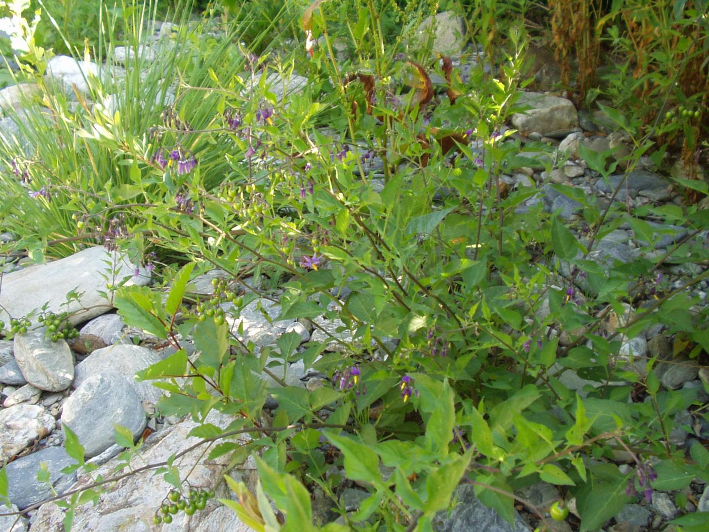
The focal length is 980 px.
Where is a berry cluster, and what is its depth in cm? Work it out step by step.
Location: (182, 504)
Edge pixels: (152, 519), (213, 491)
Apparent span = sqrt((213 - 152)^2 + (519 - 491)^2) = 67 px
Actual span: about 5.8 cm
Distance = focal length * actual span / apparent span = 980 * 5.8 / 67 = 84.8 cm
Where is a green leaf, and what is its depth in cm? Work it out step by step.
Location: (441, 423)
Edge pixels: (436, 452), (447, 381)
Apparent span = sqrt((447 - 436)^2 + (452 - 381)^2) = 72 px
Actual span: about 5.0 cm
Distance = focal length * actual span / apparent span = 980 * 5.0 / 72 = 68.1 cm
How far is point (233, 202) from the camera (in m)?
0.917
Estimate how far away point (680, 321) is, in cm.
96.3
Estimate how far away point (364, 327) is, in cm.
96.5
